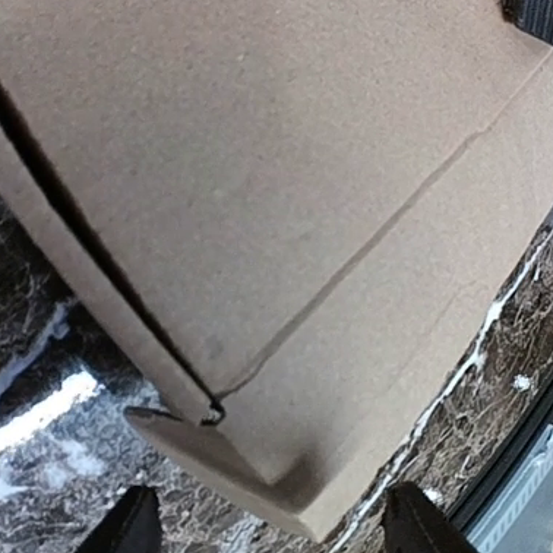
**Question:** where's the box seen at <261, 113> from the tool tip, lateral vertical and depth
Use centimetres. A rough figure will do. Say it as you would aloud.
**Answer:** zero centimetres to the left; seven centimetres up; two centimetres forward

